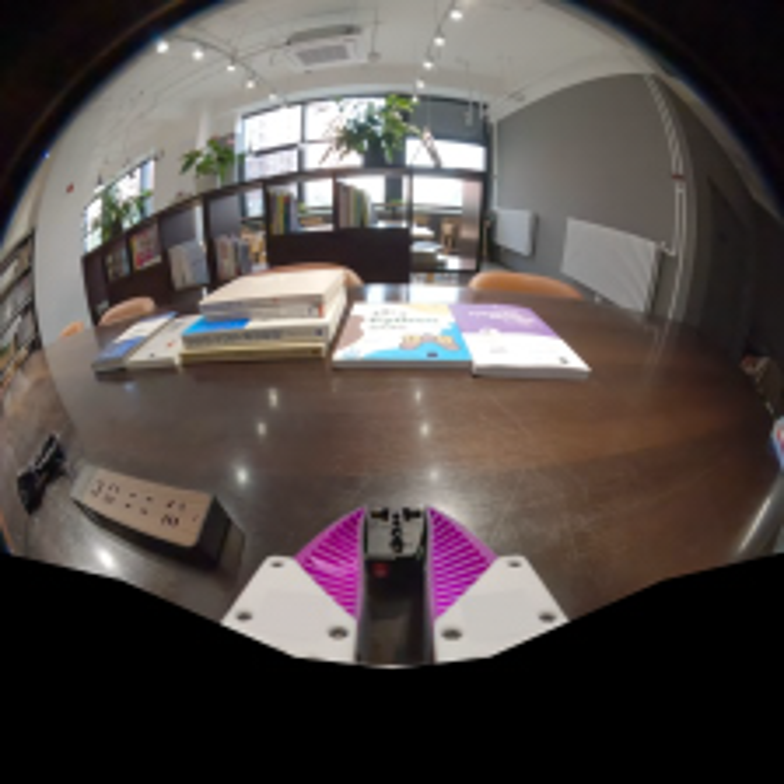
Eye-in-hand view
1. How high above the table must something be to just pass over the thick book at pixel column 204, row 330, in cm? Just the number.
5.2
